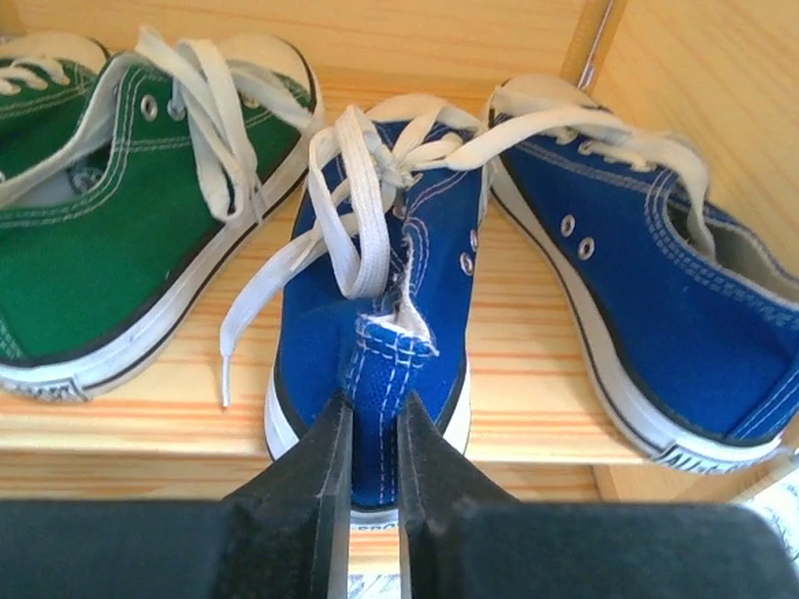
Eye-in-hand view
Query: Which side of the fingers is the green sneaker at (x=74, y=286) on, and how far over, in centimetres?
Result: 9.5 cm to the left
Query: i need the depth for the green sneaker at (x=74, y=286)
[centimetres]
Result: about 16.5 cm
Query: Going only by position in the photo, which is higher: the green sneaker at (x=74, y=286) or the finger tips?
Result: the green sneaker at (x=74, y=286)
